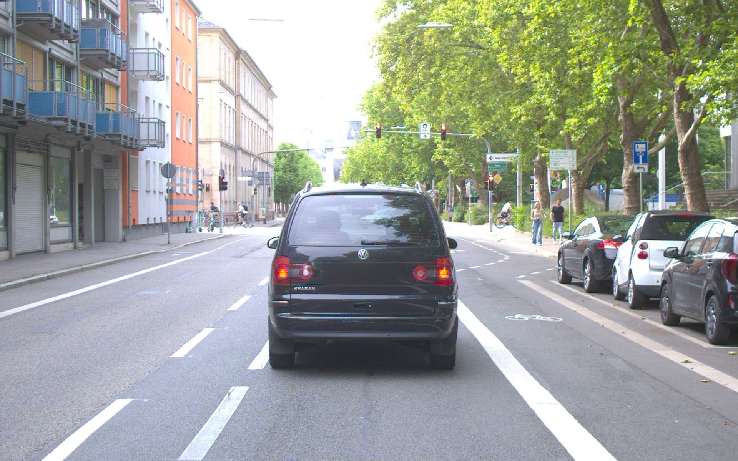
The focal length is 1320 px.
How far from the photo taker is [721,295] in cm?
1553

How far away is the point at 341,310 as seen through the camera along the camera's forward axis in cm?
1129

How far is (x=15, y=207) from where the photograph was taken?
35314mm

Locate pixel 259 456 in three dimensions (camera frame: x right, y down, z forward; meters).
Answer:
(-0.66, 1.42, 8.13)

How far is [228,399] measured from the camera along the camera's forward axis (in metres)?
10.5

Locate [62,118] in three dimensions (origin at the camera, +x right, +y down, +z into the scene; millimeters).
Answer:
(-8195, -2893, 35539)

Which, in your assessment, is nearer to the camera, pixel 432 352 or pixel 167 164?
pixel 432 352

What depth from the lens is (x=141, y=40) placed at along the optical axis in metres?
47.2

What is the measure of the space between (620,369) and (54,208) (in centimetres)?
2884

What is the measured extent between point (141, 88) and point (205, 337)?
37.9 metres

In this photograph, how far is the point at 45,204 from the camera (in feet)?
125

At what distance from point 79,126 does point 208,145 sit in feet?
124

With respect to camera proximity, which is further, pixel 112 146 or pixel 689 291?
pixel 112 146

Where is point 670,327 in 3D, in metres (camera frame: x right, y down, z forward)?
(4.06, 1.35, 17.62)

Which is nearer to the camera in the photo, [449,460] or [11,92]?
[449,460]

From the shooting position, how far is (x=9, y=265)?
31.6 metres

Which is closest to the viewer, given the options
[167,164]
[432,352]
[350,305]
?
[350,305]

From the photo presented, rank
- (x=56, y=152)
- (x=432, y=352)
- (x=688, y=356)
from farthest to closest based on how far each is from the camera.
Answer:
1. (x=56, y=152)
2. (x=688, y=356)
3. (x=432, y=352)

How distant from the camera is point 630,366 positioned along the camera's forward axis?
43.5 feet

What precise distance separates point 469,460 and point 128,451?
83.0 inches

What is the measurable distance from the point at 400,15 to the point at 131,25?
534 inches

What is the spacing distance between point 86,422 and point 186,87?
57.3m

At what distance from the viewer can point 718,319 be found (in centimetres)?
1536
